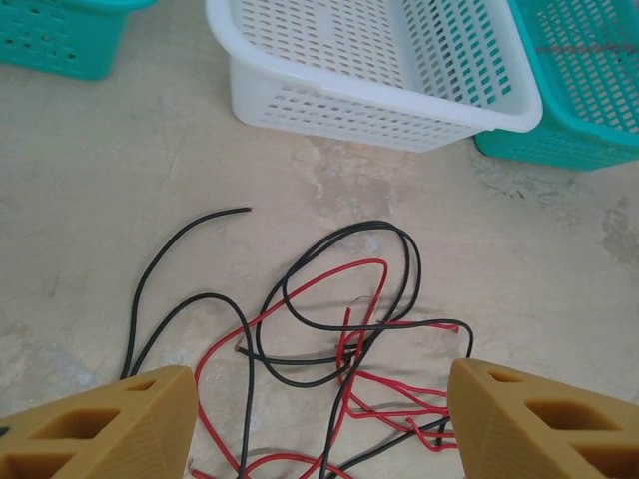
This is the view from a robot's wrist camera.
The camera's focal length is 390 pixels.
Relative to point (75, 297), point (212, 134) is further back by 75 mm.
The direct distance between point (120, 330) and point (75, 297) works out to 32 mm.
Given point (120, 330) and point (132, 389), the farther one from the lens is point (120, 330).
